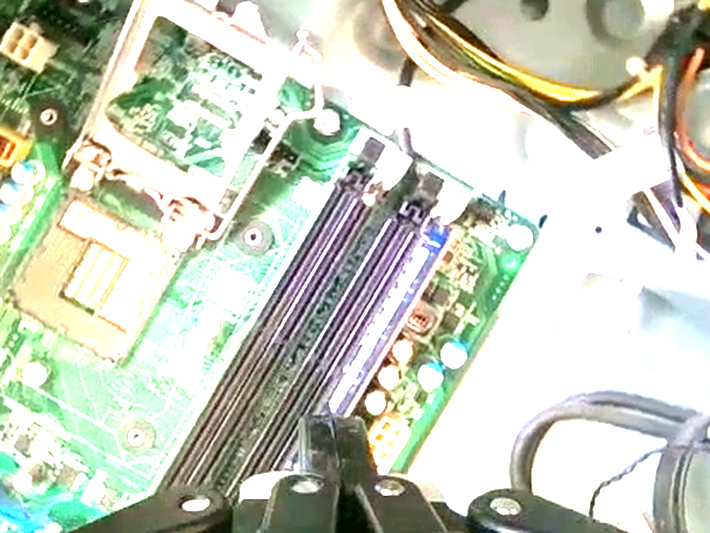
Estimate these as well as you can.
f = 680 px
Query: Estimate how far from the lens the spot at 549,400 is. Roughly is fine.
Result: 25 centimetres
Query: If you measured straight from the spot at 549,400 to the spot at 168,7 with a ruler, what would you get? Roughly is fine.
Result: 18 centimetres
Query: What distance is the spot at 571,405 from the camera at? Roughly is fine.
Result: 24 centimetres
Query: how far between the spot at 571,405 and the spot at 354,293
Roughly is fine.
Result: 9 centimetres
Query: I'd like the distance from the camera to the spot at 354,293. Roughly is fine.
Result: 21 centimetres
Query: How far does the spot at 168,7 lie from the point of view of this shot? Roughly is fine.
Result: 18 centimetres
